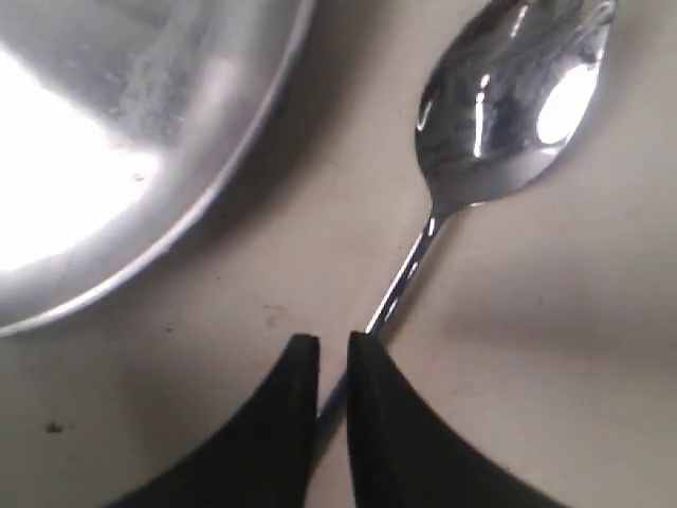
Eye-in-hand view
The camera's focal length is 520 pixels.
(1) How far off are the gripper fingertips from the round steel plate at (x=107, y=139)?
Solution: The separation between the fingertips and the round steel plate at (x=107, y=139) measures 90 millimeters.
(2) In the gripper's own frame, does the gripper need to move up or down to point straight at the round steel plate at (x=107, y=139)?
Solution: For pointing at the round steel plate at (x=107, y=139), the required vertical shift in the gripper frame is up.
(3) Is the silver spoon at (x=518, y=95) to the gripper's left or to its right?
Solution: The silver spoon at (x=518, y=95) lies to the gripper's right.
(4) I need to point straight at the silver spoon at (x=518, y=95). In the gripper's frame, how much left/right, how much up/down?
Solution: The in-plane displacement from the gripper axis to the silver spoon at (x=518, y=95) amounts to 46 millimeters right and 58 millimeters up.
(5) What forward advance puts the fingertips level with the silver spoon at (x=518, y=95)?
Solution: In the gripper's forward direction, the gap from the tips to the silver spoon at (x=518, y=95) measures 31 millimeters.
